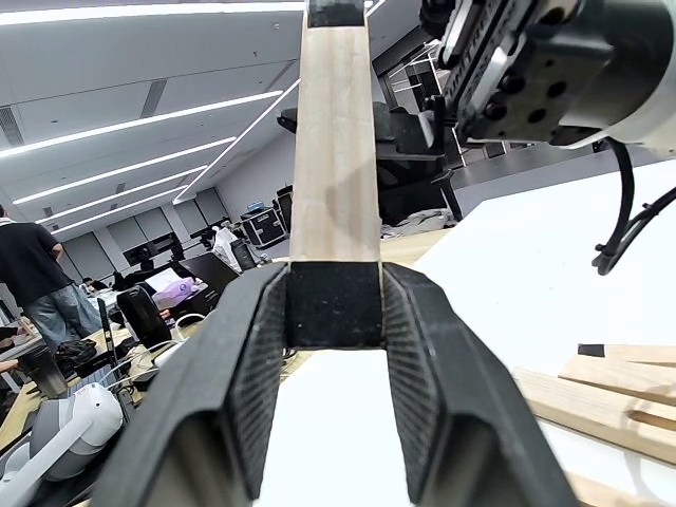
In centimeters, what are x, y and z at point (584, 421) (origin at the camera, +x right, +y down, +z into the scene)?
(19.6, 12.7, 25.2)

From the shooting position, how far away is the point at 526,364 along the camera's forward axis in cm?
35.5

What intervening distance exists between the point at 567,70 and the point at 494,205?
39.04 inches

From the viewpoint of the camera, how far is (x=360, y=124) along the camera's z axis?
0.120 m

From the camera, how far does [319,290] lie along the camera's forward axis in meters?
0.093

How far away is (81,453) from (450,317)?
64.7 centimetres

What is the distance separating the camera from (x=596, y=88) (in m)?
0.118

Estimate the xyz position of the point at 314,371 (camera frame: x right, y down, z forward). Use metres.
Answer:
(-0.037, 0.182, 0.531)

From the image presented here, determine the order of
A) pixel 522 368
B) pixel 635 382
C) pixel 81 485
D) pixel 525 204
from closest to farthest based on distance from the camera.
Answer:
1. pixel 635 382
2. pixel 522 368
3. pixel 81 485
4. pixel 525 204

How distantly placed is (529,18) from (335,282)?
0.100 metres

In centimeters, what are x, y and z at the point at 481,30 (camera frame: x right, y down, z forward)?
(5.7, -9.2, 12.6)

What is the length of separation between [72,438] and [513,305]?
0.677 meters

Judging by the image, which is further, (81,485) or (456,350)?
(81,485)

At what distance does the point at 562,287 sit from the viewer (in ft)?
1.509

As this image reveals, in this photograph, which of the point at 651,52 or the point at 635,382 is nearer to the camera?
the point at 651,52

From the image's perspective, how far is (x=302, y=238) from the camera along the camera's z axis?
0.101 meters

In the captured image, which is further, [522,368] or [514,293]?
[514,293]

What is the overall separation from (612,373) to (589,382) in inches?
0.82

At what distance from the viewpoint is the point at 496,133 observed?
12.5 cm

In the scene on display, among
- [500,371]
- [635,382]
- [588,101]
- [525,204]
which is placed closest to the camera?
[500,371]

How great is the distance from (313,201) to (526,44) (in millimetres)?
79

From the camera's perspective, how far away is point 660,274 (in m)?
0.398

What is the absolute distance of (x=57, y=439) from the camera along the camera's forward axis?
46.3 cm
